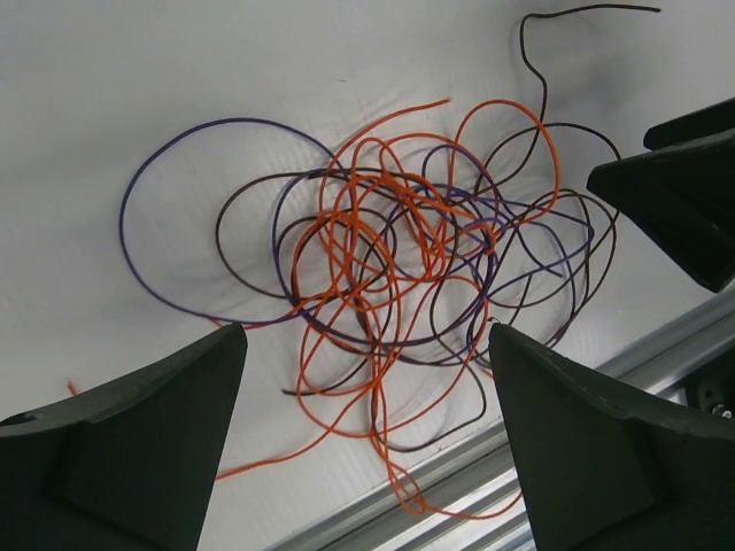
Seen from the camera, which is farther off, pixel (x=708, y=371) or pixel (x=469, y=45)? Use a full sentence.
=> Comparing pixel (x=708, y=371) with pixel (x=469, y=45), the object at greater depth is pixel (x=708, y=371).
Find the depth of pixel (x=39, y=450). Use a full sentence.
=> The camera's distance to pixel (x=39, y=450) comes out to 6 centimetres.
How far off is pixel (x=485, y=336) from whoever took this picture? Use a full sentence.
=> From the viewpoint of this photo, pixel (x=485, y=336) is 27 centimetres away.
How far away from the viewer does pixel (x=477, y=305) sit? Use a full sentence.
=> The depth of pixel (x=477, y=305) is 26 centimetres.
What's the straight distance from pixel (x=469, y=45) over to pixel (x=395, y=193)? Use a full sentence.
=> Pixel (x=469, y=45) and pixel (x=395, y=193) are 9 centimetres apart.
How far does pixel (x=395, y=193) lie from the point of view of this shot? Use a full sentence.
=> The distance from the camera to pixel (x=395, y=193) is 24 centimetres.
